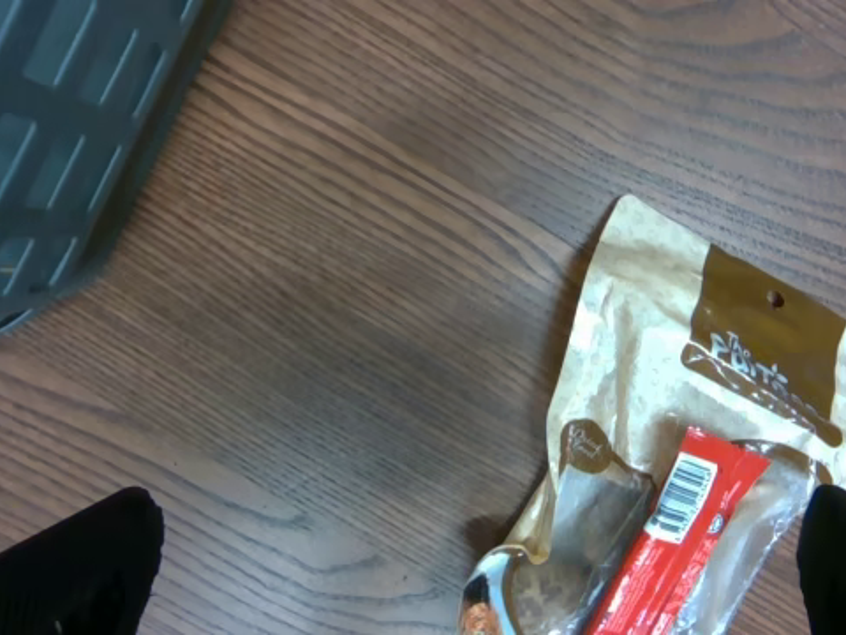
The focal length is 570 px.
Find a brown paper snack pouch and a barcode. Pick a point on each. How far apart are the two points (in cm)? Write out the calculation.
Brown paper snack pouch: pixel (707, 350), depth ≈ 21.2 cm
Barcode: pixel (693, 473), depth ≈ 20.3 cm
Difference across the image ≈ 4.4 cm
Depth difference = 21.2 - 20.3 = 0.9 cm
Straight-line distance = √(difference across the image² + depth difference²) = √(4.4² + 0.9²) = 4.5 cm
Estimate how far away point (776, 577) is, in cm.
25.7
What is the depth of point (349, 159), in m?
0.243
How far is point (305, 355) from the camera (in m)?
0.251
